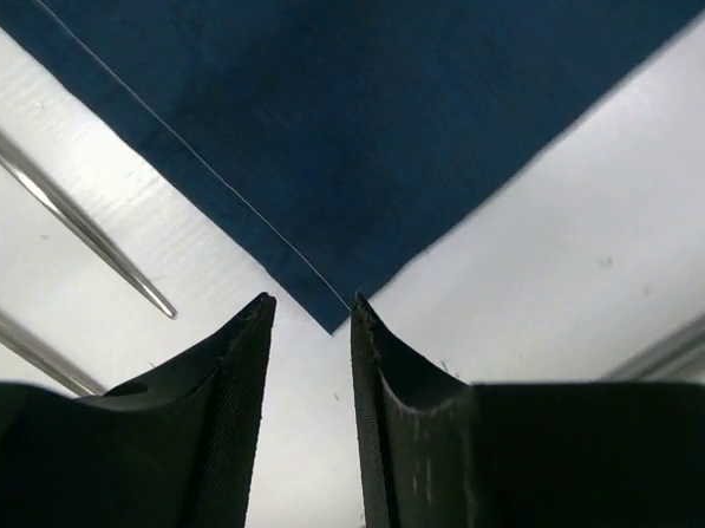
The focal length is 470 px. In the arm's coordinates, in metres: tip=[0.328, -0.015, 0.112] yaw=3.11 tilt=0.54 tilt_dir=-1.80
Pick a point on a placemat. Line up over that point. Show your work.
Placemat: at (333, 310)
Going straight down, the gripper lands at: (293, 214)
Offset right in the picture ≈ 0.022 m
Offset up in the picture ≈ -0.058 m
Picture right, in the arm's axes = (cos(yaw), sin(yaw)) = (cos(3.11), sin(3.11)) = (-1.000, 0.032)
Picture up, in the arm's axes = (-sin(yaw), cos(yaw)) = (-0.032, -1.000)
Move = offset right × picture right + offset up × picture up = 0.022 × (-1.000, 0.032) + (-0.058) × (-0.032, -1.000) = (-0.020, 0.059) m
Target = tip + move = (0.328, -0.015) + (-0.020, 0.059) = (0.308, 0.044) m
Distance to move = √((-0.020)² + 0.059²) = 0.062 m
Already lined up (within 0.02 m)? 0.062 ≥ 0.02, so no
